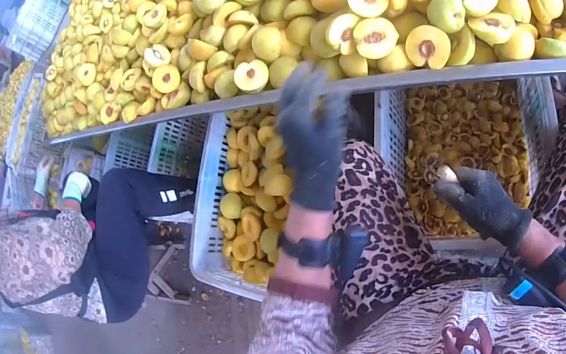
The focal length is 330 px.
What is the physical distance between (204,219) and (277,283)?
49.6 cm

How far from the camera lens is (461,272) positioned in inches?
16.68

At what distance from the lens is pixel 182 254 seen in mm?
1191

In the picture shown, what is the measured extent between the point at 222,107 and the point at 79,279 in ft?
2.103

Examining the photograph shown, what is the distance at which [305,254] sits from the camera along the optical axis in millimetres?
361

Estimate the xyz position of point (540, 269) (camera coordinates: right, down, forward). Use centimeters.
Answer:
(28.4, 12.0, 27.4)

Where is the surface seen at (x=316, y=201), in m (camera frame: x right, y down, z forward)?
(0.037, 0.027, 0.363)

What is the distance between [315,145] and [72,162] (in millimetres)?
1518

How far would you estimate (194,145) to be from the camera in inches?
46.72

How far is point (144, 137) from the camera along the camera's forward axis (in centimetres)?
125.4

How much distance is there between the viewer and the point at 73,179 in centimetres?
85.4

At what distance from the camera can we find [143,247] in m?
0.891

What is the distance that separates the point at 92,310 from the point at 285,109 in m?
0.827

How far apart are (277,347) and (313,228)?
0.145 meters

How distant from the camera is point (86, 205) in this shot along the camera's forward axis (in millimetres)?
876

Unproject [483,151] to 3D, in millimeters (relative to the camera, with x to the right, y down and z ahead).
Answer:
(478, -55, 672)

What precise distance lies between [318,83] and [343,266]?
8.90 inches

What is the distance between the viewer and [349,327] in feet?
1.379
